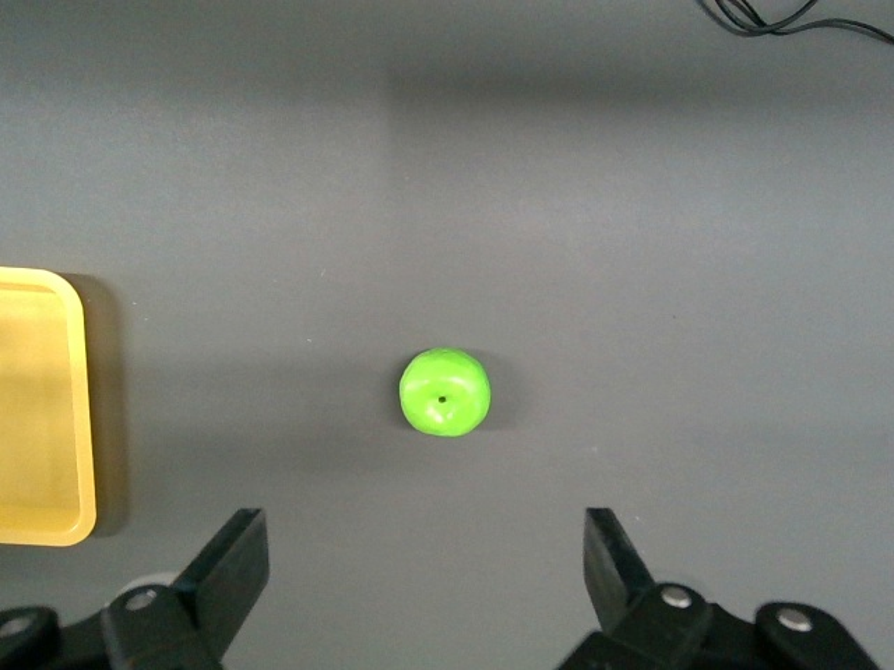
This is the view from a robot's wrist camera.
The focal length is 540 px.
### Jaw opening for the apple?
7.8 centimeters

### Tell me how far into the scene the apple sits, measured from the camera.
44.8 centimeters

